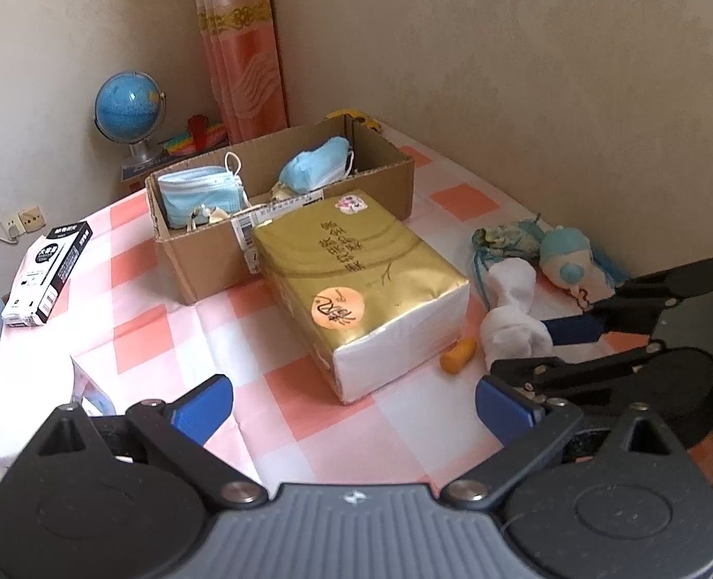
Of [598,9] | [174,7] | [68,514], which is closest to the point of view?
[68,514]

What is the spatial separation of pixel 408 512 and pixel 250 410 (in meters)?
0.197

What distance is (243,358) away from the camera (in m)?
0.263

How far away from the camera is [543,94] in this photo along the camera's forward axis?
0.297 meters

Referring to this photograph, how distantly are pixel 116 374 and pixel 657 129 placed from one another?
467 millimetres

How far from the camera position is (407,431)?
0.218 m

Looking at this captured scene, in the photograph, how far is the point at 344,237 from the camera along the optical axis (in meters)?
0.253

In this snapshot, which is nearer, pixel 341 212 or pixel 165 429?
pixel 165 429

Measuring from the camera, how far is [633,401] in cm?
11.2

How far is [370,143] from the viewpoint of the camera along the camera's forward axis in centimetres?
37.5

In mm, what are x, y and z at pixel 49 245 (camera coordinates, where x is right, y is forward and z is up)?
(-373, 356, 53)

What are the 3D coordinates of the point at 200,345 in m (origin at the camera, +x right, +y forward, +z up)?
(-0.118, 0.272, -0.043)

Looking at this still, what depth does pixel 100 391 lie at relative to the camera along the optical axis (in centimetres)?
22.7

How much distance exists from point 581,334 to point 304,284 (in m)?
0.171

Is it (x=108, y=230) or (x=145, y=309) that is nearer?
(x=145, y=309)

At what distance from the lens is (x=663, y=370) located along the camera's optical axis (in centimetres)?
11.5

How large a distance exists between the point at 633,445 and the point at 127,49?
132.7cm

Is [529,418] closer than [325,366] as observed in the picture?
Yes

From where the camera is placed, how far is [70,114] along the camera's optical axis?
852mm

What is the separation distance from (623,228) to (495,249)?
12.6 cm

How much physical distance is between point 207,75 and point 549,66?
1.120m

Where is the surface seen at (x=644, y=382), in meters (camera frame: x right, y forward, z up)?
(0.113, 0.116, -0.037)

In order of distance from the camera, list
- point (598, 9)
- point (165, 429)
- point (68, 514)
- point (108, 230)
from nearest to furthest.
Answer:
point (68, 514) → point (165, 429) → point (598, 9) → point (108, 230)
